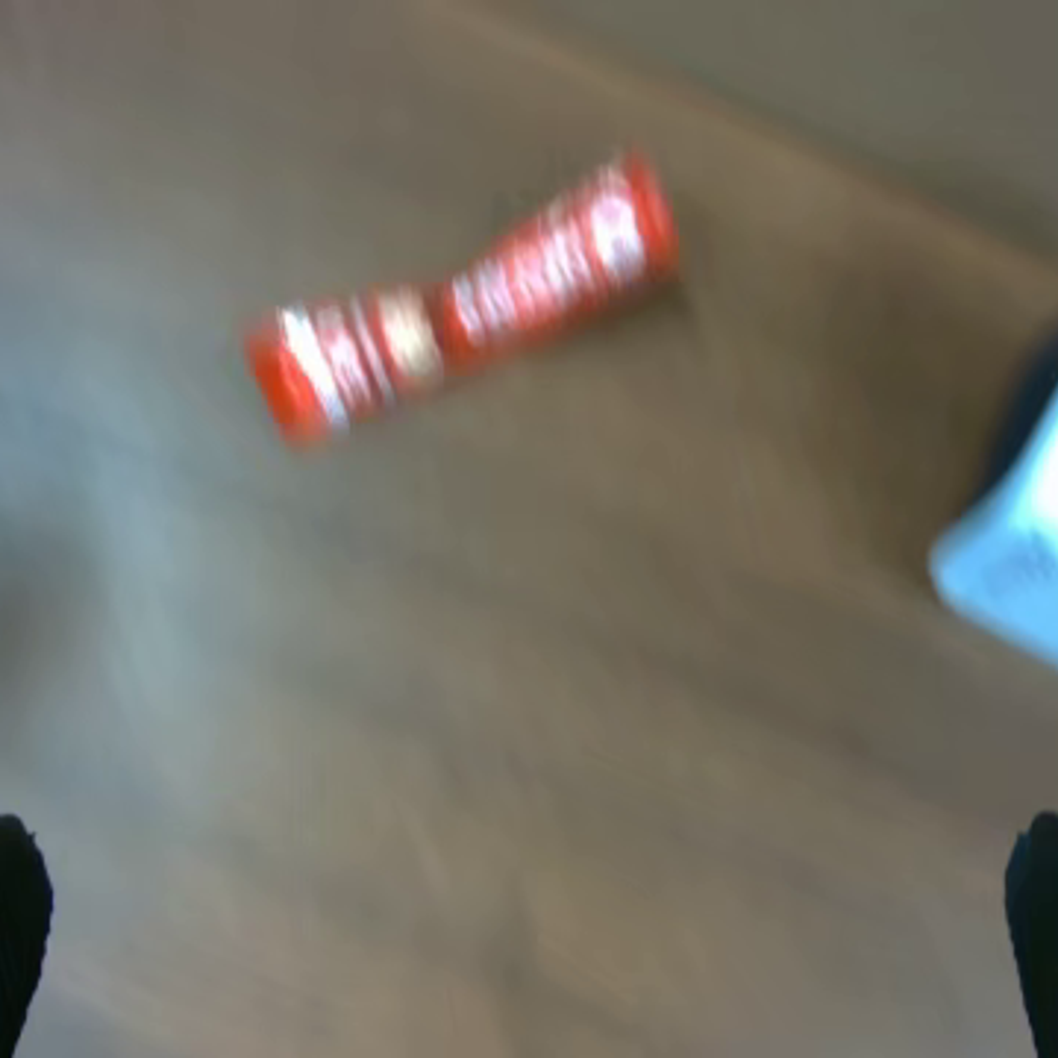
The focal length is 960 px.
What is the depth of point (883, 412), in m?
0.36
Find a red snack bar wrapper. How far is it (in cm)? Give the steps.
Location: (365, 351)
Edge pixels: (261, 392), (669, 209)
Size in pixels = √((669 − 261)² + (392 − 209)²) = 447 px
Real size ≈ 15.3 cm
Distance = focal length × real size / size in pixels = 960 × 15.3 / 447 = 32.9 cm
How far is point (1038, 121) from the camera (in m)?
0.34
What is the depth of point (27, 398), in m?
0.31
